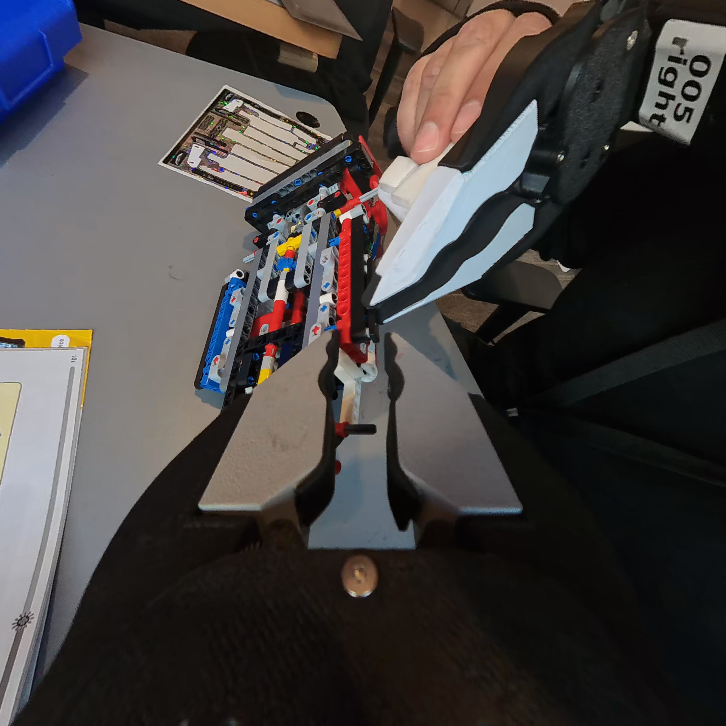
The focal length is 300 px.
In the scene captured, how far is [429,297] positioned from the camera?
150mm

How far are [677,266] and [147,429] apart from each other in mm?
374

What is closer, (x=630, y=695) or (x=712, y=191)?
(x=630, y=695)

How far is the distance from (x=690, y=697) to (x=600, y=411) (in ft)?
0.537

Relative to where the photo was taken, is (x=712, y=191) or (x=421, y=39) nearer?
(x=712, y=191)

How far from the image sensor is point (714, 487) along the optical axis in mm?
179

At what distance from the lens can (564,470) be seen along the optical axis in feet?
0.797

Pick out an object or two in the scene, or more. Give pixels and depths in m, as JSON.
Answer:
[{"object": "sticker sheet", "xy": [243, 149], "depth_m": 0.351}, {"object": "blue bin", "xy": [27, 51], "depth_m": 0.235}, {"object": "open instruction booklet", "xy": [35, 471], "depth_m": 0.162}, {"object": "grey table", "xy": [118, 243], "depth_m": 0.242}, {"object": "black pin", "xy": [359, 429], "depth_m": 0.146}, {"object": "white connector", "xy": [355, 371], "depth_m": 0.162}]

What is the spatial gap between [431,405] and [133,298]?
24.2cm

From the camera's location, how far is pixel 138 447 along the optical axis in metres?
0.186

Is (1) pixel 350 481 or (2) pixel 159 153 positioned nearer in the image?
(1) pixel 350 481

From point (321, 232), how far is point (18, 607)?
0.241 metres

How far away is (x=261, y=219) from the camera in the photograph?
0.257m

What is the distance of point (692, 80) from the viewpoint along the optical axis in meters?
0.123

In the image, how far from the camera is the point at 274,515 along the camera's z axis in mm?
64

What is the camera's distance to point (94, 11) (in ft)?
1.190

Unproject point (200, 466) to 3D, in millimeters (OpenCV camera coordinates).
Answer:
(-39, 24, 72)

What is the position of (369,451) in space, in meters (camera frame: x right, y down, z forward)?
(0.005, 0.071, 0.245)
